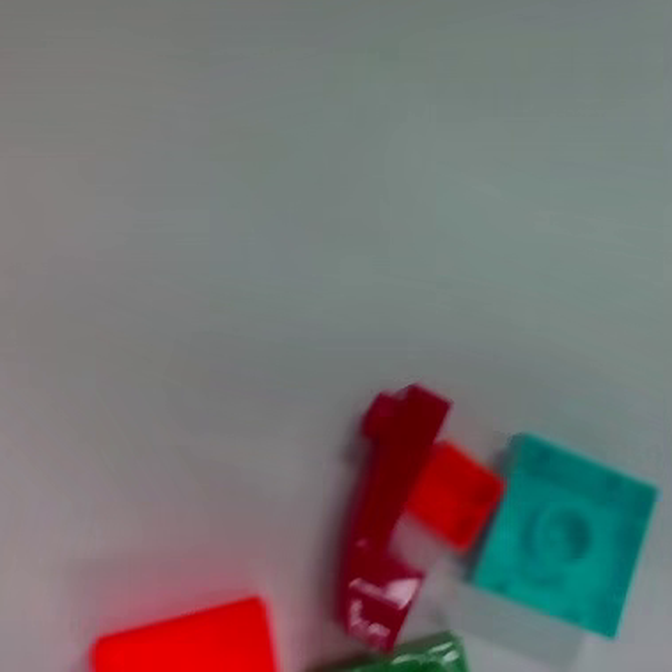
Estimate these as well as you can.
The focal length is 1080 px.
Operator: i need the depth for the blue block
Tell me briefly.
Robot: The depth is 0.222 metres.
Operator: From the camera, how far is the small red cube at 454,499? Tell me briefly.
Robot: Estimated at 0.217 metres.
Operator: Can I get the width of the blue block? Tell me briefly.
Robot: Something like 0.031 metres.
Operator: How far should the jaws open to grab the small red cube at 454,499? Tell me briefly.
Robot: Around 0.016 metres across.
